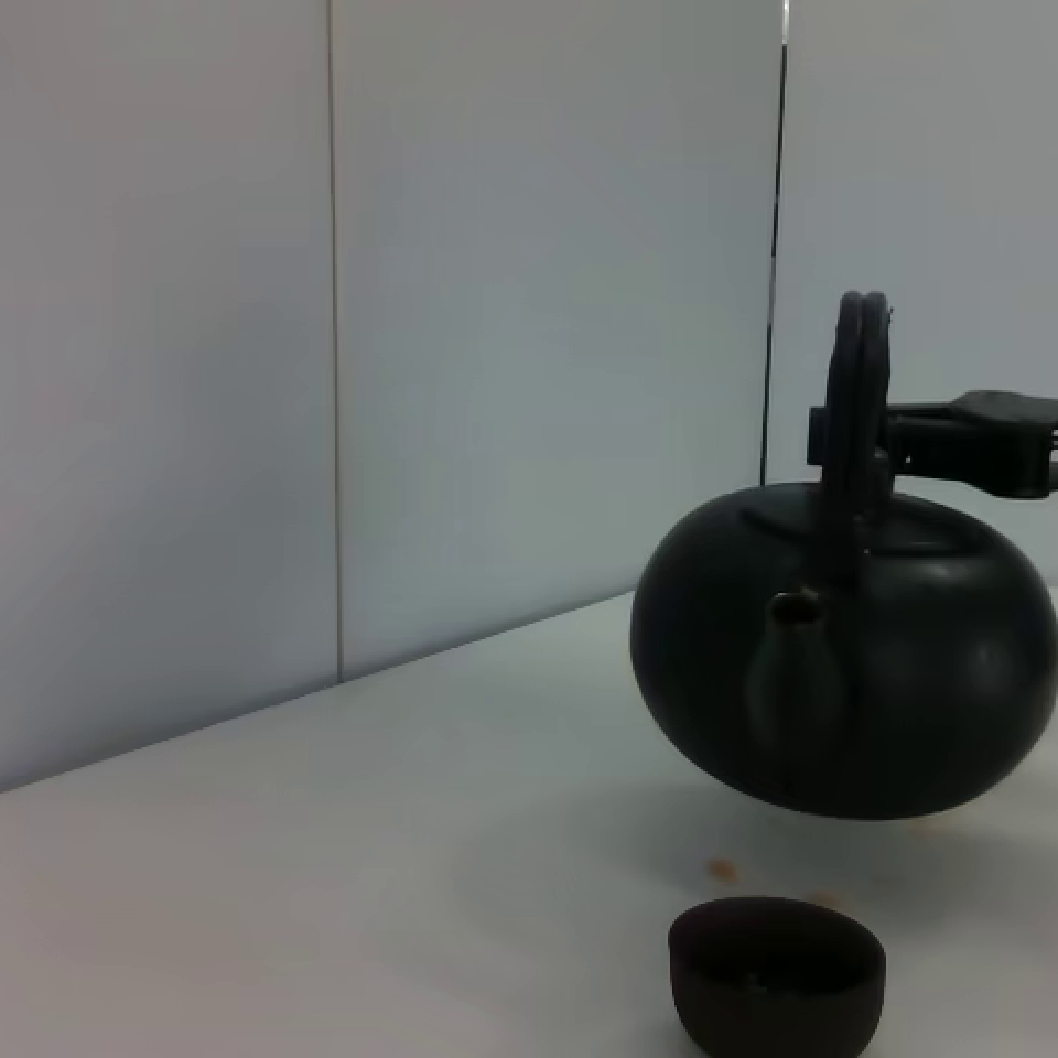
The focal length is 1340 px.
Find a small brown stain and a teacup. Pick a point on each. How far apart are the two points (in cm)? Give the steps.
Small brown stain: pixel (715, 869), depth ≈ 44.0 cm
Teacup: pixel (776, 975), depth ≈ 33.6 cm
Offset in the image plane ≈ 0.1 cm
Depth offset = 44.0 - 33.6 = 10.4 cm
Total distance = √(offset in the image plane² + depth offset²) = √(0.1² + 10.4²) = 10.4 cm
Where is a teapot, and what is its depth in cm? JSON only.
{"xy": [845, 655], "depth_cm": 35.7}
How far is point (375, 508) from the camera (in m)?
0.65
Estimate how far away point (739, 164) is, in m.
0.86
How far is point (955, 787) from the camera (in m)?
0.37
